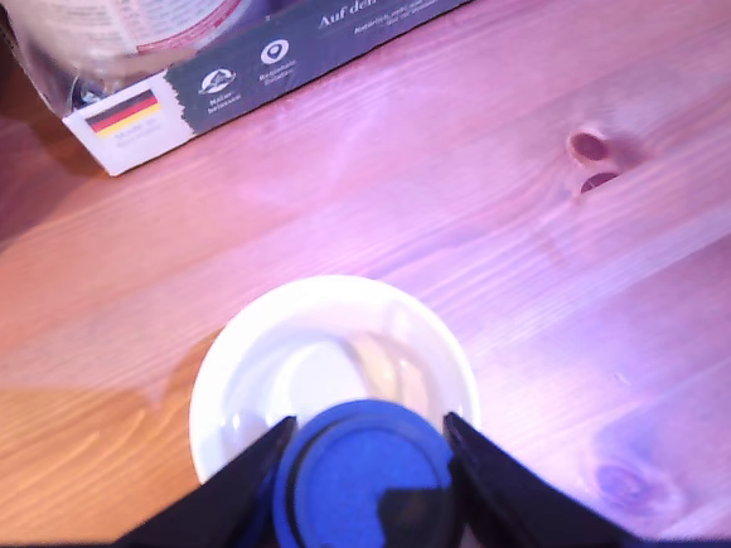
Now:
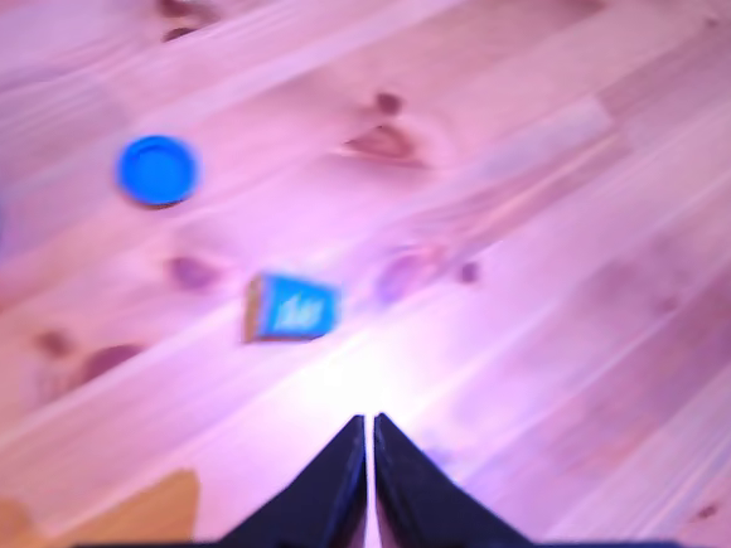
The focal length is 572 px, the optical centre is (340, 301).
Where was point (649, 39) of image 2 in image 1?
out of view
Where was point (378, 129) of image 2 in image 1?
out of view
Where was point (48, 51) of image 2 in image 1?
[463, 207]
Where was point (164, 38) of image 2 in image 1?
[586, 187]
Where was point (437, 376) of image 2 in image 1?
out of view
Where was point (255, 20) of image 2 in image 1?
[689, 158]
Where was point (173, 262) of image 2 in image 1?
[601, 471]
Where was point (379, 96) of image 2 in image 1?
out of view
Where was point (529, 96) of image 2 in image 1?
out of view
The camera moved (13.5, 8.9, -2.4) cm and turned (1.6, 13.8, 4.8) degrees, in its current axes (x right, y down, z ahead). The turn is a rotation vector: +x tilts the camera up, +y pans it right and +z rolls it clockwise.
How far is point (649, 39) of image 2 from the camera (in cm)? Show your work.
Match in image 1: out of view, so can't triangulate
Estimated depth: about 39.8 cm
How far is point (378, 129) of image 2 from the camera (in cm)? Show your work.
Match in image 1: out of view, so can't triangulate
Estimated depth: about 32.6 cm
